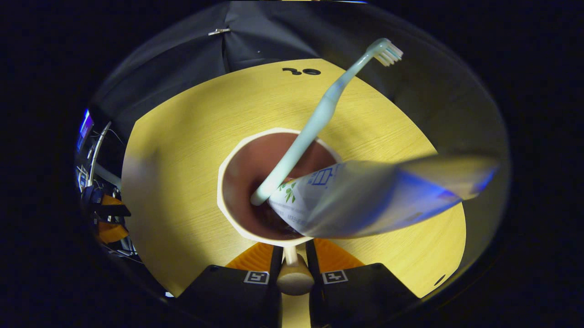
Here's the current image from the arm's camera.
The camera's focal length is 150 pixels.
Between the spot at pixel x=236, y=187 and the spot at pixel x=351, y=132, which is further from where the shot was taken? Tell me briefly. the spot at pixel x=351, y=132
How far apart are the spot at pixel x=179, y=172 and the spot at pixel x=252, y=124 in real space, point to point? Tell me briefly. About 6.7 inches, straight-line.
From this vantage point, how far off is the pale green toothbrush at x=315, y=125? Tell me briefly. Looks like 3.6 inches.
